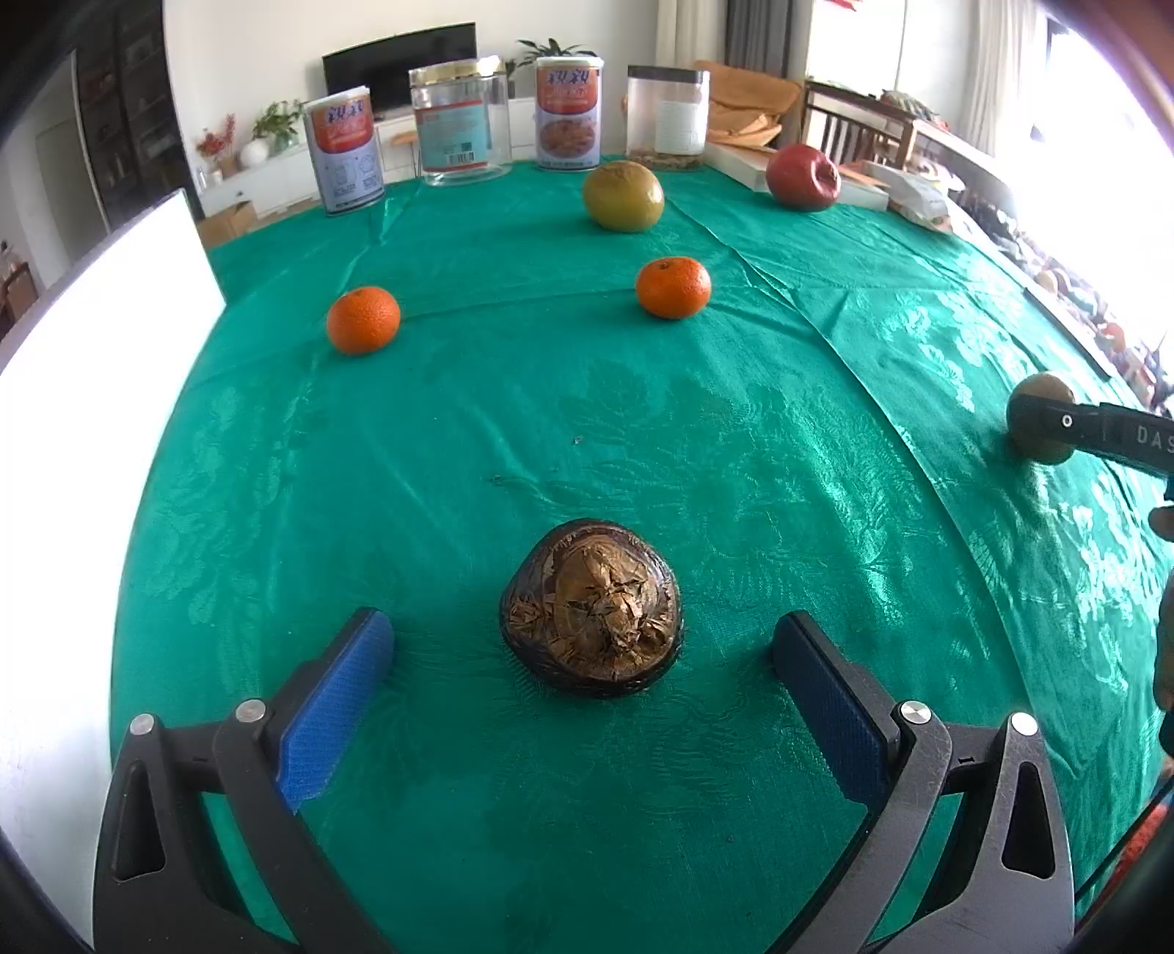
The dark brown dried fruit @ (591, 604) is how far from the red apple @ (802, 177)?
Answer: 39.4 cm.
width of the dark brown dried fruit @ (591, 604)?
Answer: 4.0 cm.
